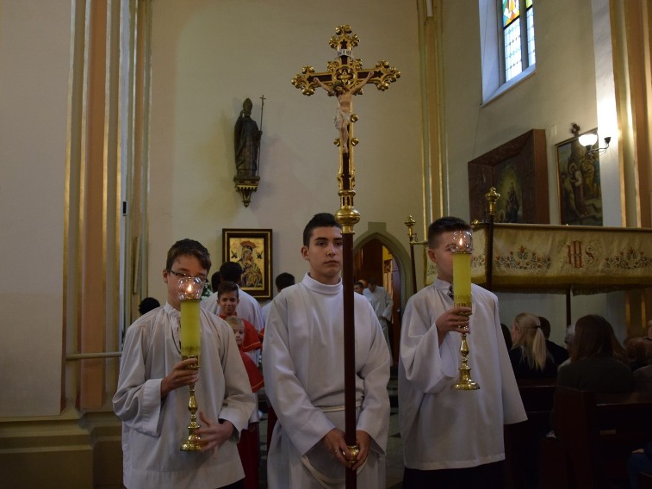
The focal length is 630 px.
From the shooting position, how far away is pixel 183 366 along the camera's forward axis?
2086 mm

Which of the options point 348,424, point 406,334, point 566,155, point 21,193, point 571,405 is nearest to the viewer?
point 348,424

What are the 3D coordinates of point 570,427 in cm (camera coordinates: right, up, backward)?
(137, -103, -354)

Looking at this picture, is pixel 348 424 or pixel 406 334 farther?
pixel 406 334

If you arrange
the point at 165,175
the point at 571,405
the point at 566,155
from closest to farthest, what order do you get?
the point at 571,405, the point at 566,155, the point at 165,175

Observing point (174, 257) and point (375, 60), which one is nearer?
point (174, 257)

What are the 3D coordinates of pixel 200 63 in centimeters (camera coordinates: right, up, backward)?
(-212, 305, -1054)

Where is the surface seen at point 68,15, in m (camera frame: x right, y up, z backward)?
(-1.82, 1.63, -4.43)

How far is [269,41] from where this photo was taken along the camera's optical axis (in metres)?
10.8

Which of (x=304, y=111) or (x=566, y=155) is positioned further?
(x=304, y=111)

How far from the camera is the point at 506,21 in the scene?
10.1m

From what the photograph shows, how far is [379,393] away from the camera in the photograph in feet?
8.25

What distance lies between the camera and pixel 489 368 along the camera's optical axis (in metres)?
2.74

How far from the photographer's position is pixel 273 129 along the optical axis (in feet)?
35.1

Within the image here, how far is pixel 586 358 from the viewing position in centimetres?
398

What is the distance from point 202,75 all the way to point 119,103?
194 inches

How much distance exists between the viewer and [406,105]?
11373mm

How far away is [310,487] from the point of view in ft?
7.98

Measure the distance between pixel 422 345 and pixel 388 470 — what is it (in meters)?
3.06

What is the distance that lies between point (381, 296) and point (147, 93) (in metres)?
5.31

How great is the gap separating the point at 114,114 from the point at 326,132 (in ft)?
18.4

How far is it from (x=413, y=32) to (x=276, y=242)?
4.70m

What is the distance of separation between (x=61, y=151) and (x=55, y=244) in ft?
2.14
